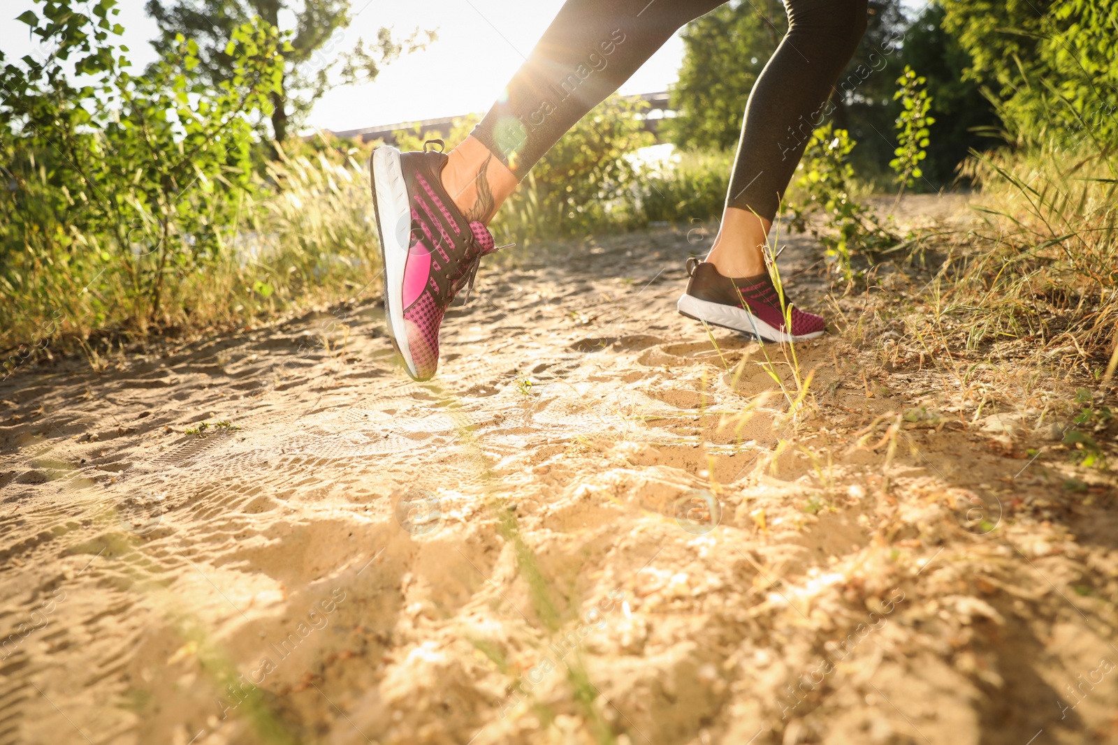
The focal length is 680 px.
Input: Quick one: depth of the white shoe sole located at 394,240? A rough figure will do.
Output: 30 inches
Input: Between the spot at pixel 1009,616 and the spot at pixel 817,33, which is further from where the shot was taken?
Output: the spot at pixel 817,33
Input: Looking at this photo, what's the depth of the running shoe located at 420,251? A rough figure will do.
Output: 29 inches
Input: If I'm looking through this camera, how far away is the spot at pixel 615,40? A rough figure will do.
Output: 26 inches
